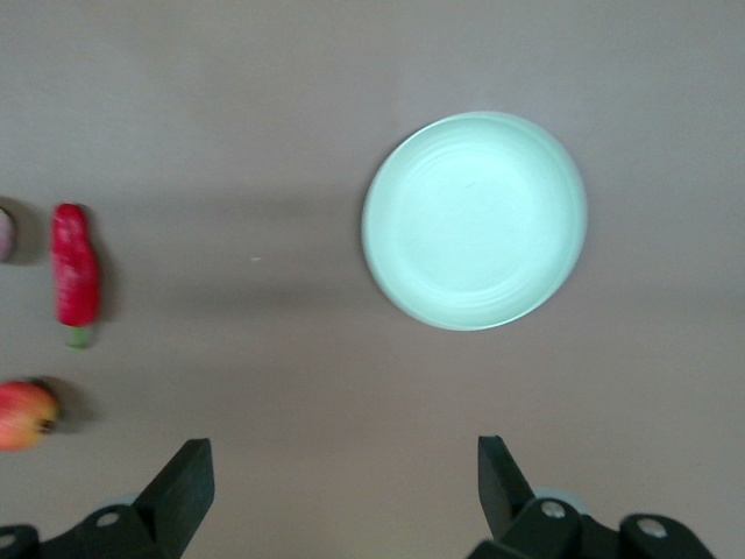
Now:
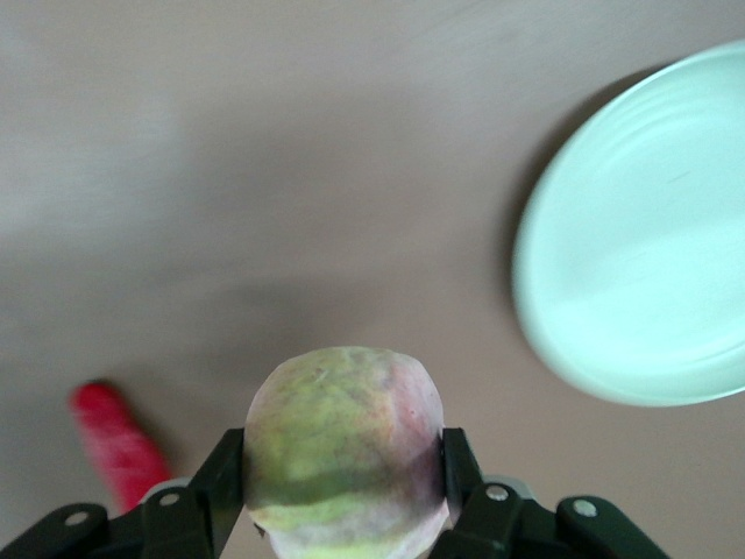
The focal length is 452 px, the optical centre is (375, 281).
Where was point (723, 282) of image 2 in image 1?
[489, 257]
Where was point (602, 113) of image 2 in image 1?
[434, 127]
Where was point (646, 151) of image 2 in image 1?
[458, 160]
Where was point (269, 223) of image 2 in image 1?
[233, 131]
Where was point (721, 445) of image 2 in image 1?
[476, 379]
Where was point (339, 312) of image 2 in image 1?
[257, 204]
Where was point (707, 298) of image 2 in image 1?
[479, 265]
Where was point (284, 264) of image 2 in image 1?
[233, 161]
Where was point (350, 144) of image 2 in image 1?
[296, 101]
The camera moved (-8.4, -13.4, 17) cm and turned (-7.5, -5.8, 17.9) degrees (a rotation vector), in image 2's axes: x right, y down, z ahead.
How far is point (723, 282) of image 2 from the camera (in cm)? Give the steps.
Same point in image 1: (489, 257)
Lens distortion: small
Without the rotation = (489, 257) rotated by (7.5, 5.8, -17.9) degrees = (518, 153)
Parallax in x = 518 - 723 = -205 px
Pixels from centre = 518 - 375 = 143 px
Depth = (focal length * move right - pixels from centre * move ahead) / parallax = (452 * (-8.4) - 143 * 17) / (-205) = (-3796.8 - 2431) / (-205) = -6227.8 / (-205) = 30.4 cm
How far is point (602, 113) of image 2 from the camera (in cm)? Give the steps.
Same point in image 1: (434, 127)
Lens distortion: small
Without the rotation = (434, 127) rotated by (7.5, 5.8, -17.9) degrees = (422, 37)
Parallax in x = 422 - 602 = -180 px
Pixels from centre = 422 - 375 = 47 px
Depth = (focal length * move right - pixels from centre * move ahead) / parallax = (452 * (-8.4) - 47 * 17) / (-180) = (-3796.8 - 799) / (-180) = -4595.8 / (-180) = 25.5 cm
